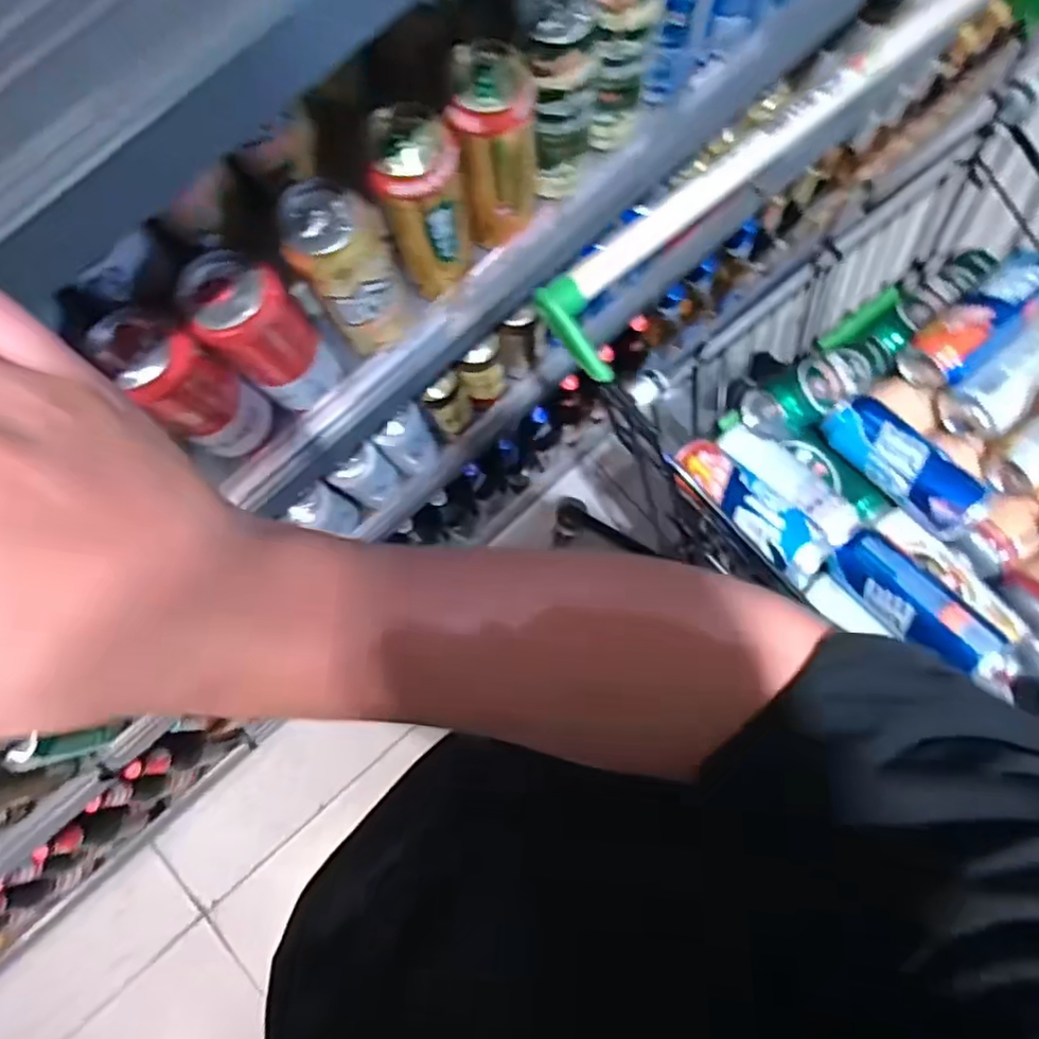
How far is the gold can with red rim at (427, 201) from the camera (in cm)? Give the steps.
Endpoints: (403, 104), (432, 300)
Physical span: about 15.1 cm
Apparent span = sqrt((432 - 403)^2 + (300 - 104)^2) = 198 px
Focal length: about 690 px
Depth = focal length * physical span / apparent span = 690 * 15.1 / 198 = 52.6 cm
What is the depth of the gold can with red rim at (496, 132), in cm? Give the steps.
Endpoints: (489, 40), (492, 249)
Physical span: about 15.9 cm
Apparent span = sqrt((492 - 489)^2 + (249 - 40)^2) = 209 px
Depth = focal length * physical span / apparent span = 690 * 15.9 / 209 = 52.5 cm
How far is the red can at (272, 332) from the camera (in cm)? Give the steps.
Endpoints: (196, 260), (323, 397)
Physical span: about 13.8 cm
Apparent span = sqrt((323 - 196)^2 + (397 - 260)^2) = 187 px
Depth = focal length * physical span / apparent span = 690 * 13.8 / 187 = 50.9 cm
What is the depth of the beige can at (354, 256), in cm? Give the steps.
Endpoints: (289, 187), (403, 334)
Physical span: about 13.8 cm
Apparent span = sqrt((403 - 289)^2 + (334 - 187)^2) = 186 px
Depth = focal length * physical span / apparent span = 690 * 13.8 / 186 = 51.2 cm
